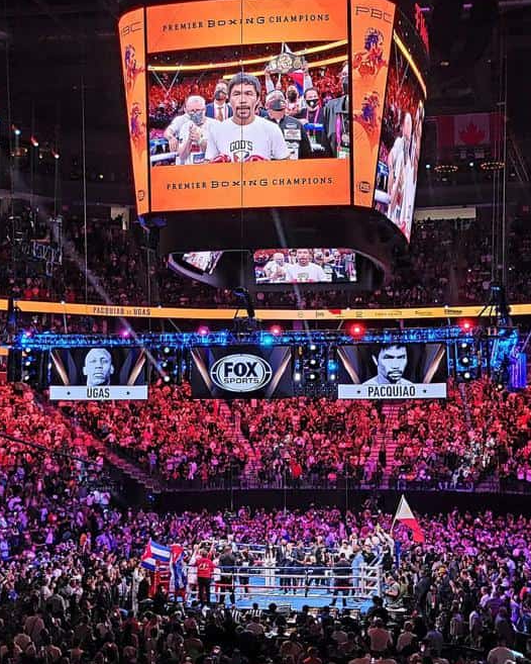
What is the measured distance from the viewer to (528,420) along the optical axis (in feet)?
108

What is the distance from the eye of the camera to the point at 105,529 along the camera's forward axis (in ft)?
93.8

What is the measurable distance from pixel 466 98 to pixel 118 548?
14.7m

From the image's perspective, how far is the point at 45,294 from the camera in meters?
36.4

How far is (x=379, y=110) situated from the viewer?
45.9ft

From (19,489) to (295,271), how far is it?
1356 centimetres

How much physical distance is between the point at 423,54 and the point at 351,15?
270 centimetres

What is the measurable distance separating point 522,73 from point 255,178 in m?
23.3

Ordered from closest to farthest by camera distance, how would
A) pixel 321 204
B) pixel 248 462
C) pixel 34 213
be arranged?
pixel 321 204
pixel 34 213
pixel 248 462

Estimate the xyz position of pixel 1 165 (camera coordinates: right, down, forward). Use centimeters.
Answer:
(-937, -591, 3924)

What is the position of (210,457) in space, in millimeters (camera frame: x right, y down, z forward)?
(-1682, 3826, 33893)

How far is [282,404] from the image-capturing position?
3656 centimetres

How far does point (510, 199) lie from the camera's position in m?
42.5

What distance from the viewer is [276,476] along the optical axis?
3312 centimetres

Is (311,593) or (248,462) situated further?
(248,462)

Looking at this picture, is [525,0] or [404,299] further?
[404,299]

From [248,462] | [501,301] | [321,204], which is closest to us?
[321,204]

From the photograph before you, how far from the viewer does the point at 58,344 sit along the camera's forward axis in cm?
2202

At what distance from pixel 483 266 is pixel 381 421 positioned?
23.6 feet

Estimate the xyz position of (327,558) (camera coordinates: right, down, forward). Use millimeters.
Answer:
(1295, 4716, 23154)

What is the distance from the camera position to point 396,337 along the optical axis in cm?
2080

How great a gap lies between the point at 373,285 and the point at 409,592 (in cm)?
705
